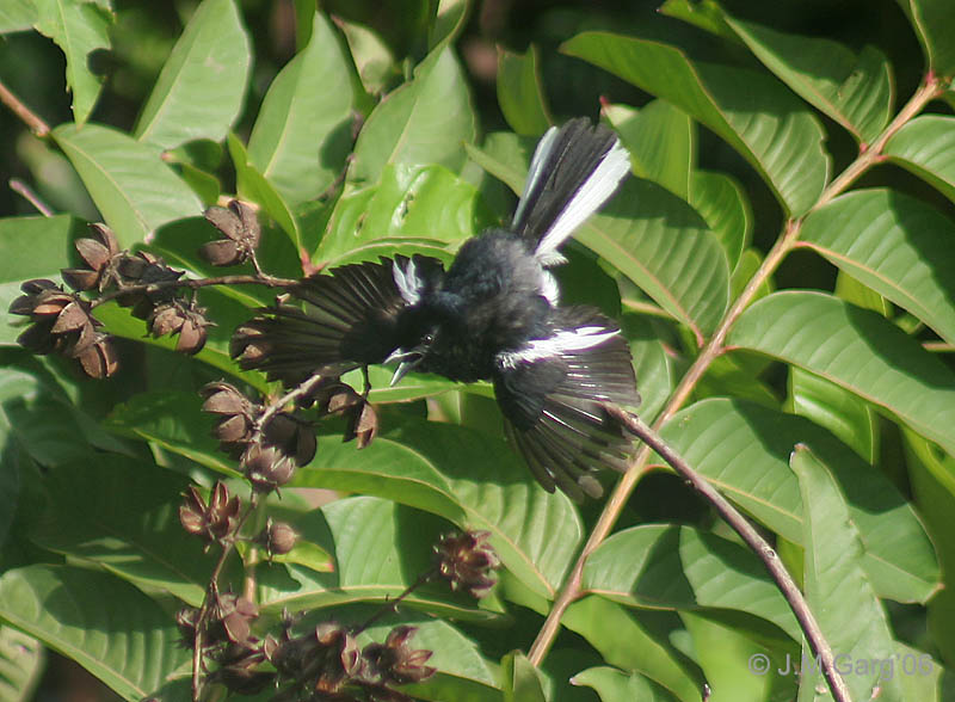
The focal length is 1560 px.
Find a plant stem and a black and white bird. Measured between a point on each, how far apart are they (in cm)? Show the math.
Plant stem: pixel (704, 365), depth ≈ 79.2 cm
Black and white bird: pixel (484, 319), depth ≈ 65.1 cm
Offset across the image ≈ 11.5 cm
Depth offset = 79.2 − 65.1 = 14.1 cm
Total distance = √(offset across the image² + depth offset²) = √(11.5² + 14.1²) = 18.2 cm
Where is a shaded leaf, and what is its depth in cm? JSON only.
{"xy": [775, 490], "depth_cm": 75.9}
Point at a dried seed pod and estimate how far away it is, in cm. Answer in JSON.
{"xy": [399, 659], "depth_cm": 65.7}
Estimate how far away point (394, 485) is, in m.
0.717
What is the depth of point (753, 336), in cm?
78.6
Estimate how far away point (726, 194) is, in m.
0.874
